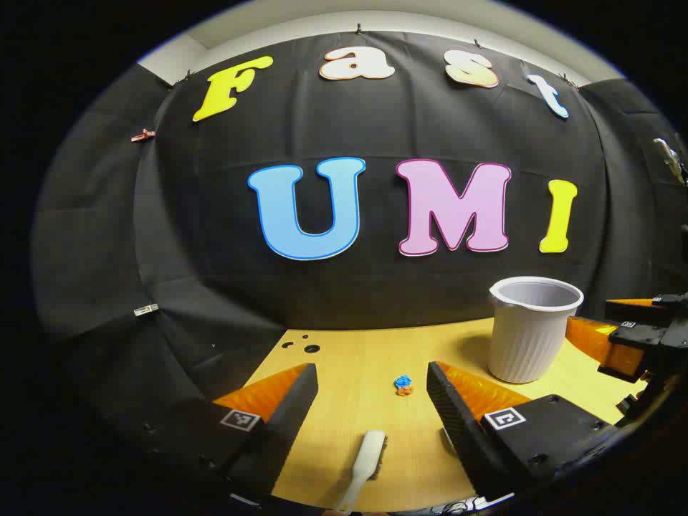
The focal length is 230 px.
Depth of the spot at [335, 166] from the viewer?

57.0 cm

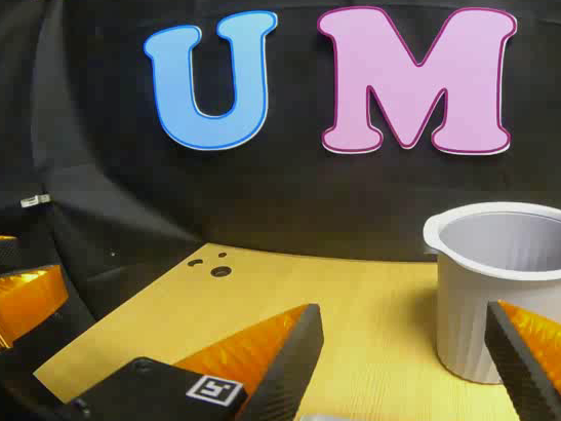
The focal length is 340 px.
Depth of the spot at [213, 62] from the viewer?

59.8 cm

